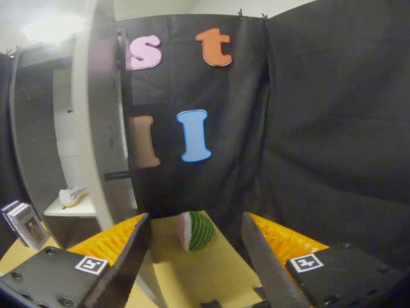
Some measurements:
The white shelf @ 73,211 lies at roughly twenty inches from the camera.
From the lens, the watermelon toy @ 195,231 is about twenty-nine inches away.
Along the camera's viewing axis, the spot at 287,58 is twenty-nine inches out.
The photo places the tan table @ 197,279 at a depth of twenty-two inches.
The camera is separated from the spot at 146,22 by twenty-nine inches.
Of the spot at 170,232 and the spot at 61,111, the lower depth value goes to the spot at 61,111.
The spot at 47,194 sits twenty inches from the camera.
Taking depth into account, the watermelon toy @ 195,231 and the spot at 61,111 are thirty-two inches apart.
